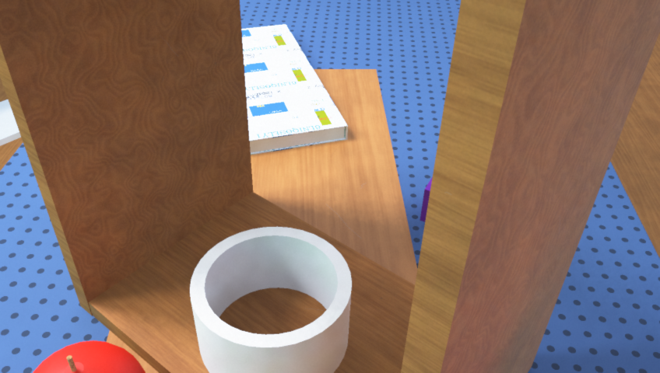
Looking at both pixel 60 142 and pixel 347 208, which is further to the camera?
pixel 347 208

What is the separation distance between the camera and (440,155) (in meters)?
0.145

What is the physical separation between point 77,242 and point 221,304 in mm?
95

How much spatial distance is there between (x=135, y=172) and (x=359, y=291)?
16.4 cm

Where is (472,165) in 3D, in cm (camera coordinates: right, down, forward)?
(3.3, -0.5, 14.1)

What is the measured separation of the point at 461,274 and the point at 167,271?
0.300 m

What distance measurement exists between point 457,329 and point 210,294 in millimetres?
216

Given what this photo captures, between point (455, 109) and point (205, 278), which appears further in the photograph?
point (205, 278)

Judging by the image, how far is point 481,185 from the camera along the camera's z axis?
0.142 m

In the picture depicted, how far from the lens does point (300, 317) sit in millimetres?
392

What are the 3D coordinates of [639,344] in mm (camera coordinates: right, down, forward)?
(201, 103, 399)

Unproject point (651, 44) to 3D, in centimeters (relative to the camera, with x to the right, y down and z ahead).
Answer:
(12.5, -5.5, 23.9)

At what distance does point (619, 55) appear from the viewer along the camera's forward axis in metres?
0.201

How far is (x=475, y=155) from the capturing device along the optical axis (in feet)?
0.456

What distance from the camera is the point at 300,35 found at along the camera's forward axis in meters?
0.749

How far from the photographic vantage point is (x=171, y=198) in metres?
0.419

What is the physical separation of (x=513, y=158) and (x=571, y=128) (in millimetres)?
49

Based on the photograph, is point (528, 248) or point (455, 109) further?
point (528, 248)

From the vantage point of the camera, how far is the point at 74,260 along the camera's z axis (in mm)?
374

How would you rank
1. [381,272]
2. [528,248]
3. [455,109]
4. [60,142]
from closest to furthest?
[455,109], [528,248], [60,142], [381,272]

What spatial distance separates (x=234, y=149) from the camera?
17.73 inches

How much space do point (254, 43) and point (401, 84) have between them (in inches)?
6.80

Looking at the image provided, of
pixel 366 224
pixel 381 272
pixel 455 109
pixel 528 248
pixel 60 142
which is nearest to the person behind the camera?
pixel 455 109
